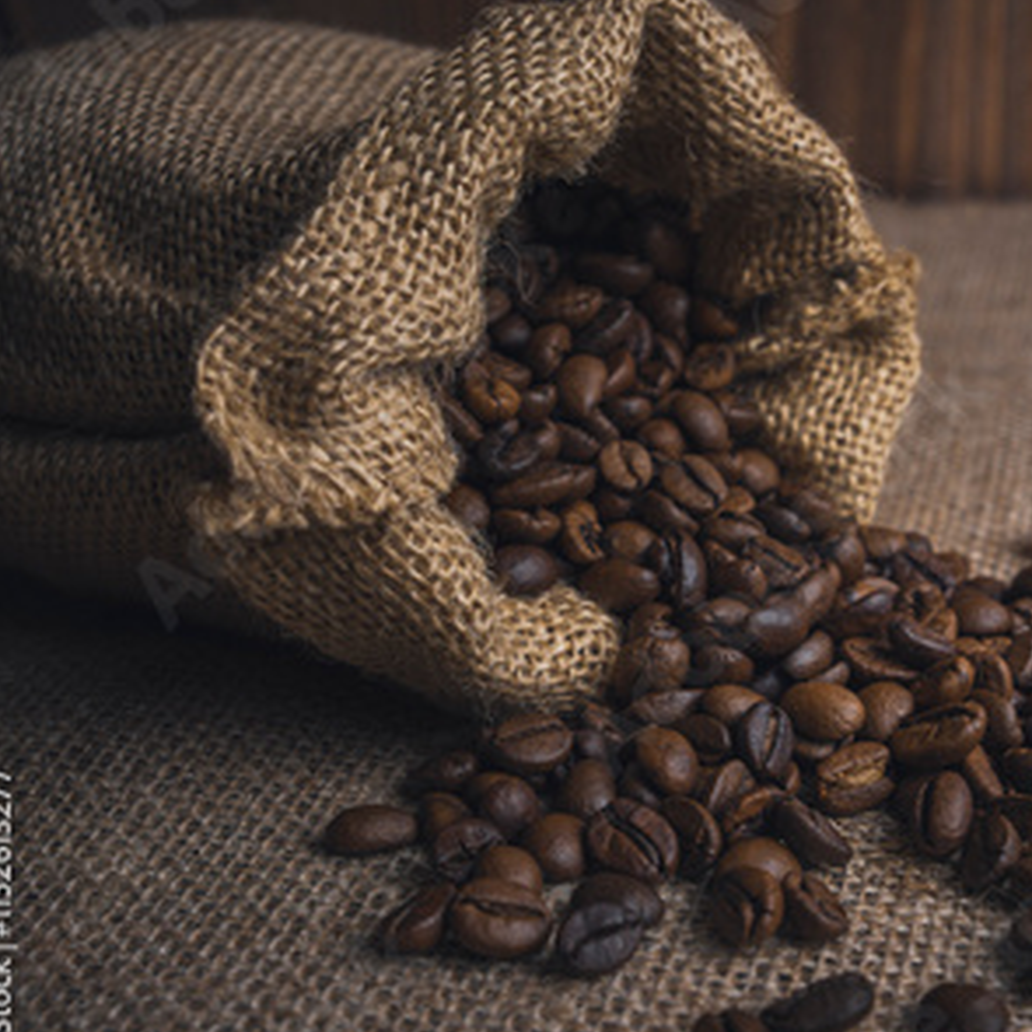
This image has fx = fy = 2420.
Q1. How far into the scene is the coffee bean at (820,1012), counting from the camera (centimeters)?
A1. About 23.0 centimetres

